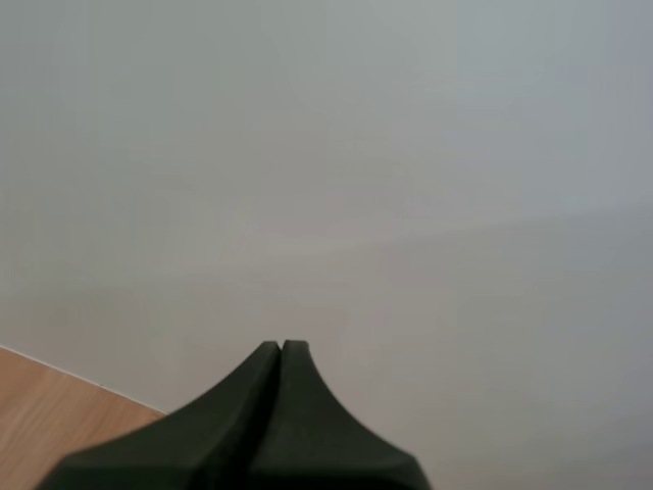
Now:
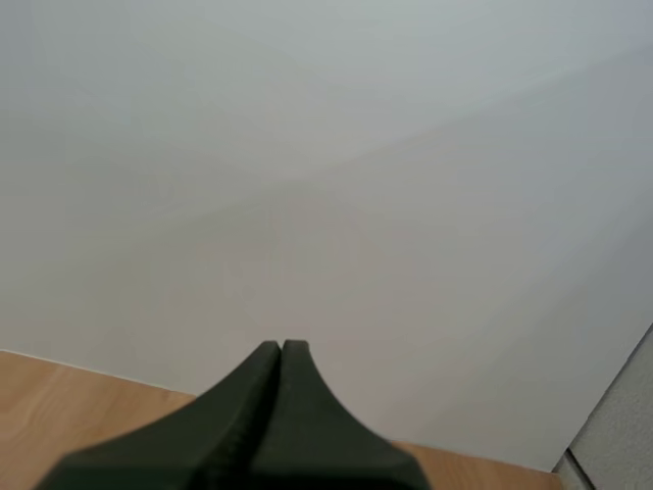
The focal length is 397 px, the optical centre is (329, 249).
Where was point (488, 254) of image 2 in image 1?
[549, 385]
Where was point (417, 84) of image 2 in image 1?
[496, 170]
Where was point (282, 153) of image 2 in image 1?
[279, 228]
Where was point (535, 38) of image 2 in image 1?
out of view
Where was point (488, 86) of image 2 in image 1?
[620, 189]
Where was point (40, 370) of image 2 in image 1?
[30, 375]
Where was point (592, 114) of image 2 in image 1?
out of view
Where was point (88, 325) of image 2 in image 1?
[72, 344]
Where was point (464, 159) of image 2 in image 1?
[547, 279]
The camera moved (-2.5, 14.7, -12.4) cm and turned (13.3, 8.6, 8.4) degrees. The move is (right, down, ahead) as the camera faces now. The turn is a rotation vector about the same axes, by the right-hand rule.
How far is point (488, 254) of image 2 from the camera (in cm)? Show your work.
Match in image 1: (549, 385)
Lens distortion: small
Without the rotation = (549, 385) rotated by (-13.3, -8.6, -8.4) degrees = (518, 451)
Shift in y = 451 - 254 = 197 px
Pixels from centre = 451 - 249 = 202 px
Depth = (focal length * move down - pixels from centre * move ahead) / shift = (397 * 14.7 - 202 * (-12.4)) / 197 = (5835.9 - (-2504.8)) / 197 = 8340.7 / 197 = 42.3 cm
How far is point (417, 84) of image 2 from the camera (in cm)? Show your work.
Match in image 1: (496, 170)
Lens distortion: small
Without the rotation = (496, 170) rotated by (-13.3, -8.6, -8.4) degrees = (421, 247)
Shift in y = 247 - 84 = 163 px
Pixels from centre = 247 - 249 = -2 px
Depth = (focal length * move down - pixels from centre * move ahead) / shift = (397 * 14.7 - (-2) * (-12.4)) / 163 = (5835.9 - 24.8) / 163 = 5811.1 / 163 = 35.7 cm
